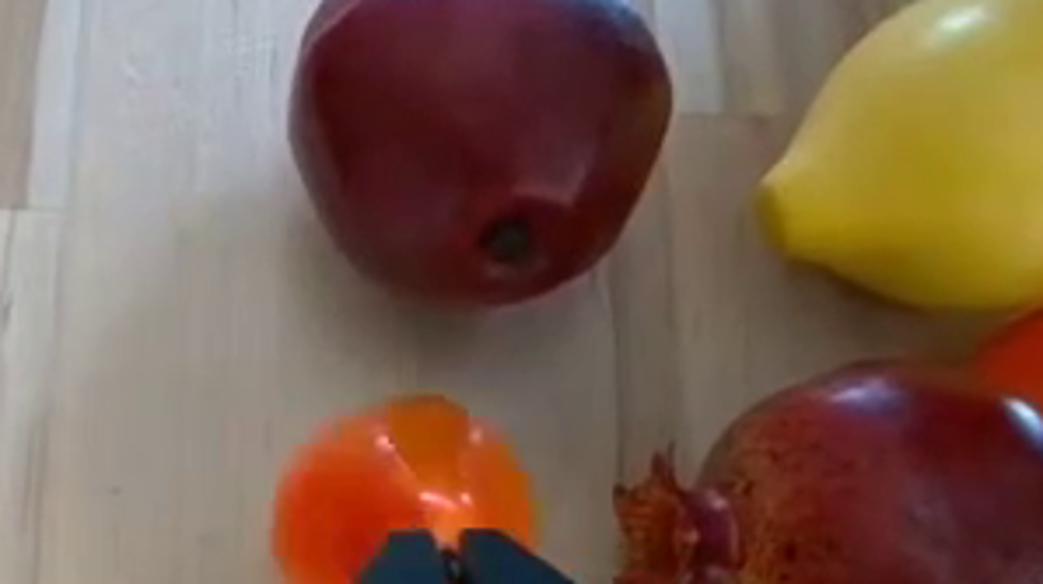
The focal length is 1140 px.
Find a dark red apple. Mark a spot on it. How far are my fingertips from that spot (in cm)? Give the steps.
Where the fingertips would meet: at (465, 568), depth ≈ 10.9 cm
Dark red apple: at (477, 127), depth ≈ 12.5 cm
Forward = object depth − fingertip depth = 12.5 − 10.9 = 1.6 cm
Right of the fingertips ≈ 0.3 cm
Down from the fingertips ≈ -4.6 cm
Distance = √(forward² + right² + down²) = √(1.6² + 0.3² + (-4.6)²) = 4.9 cm
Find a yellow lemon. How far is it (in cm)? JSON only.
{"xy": [981, 180], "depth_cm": 13.1}
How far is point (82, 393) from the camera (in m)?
0.152
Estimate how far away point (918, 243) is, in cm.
13.7
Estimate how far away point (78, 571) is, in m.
0.145
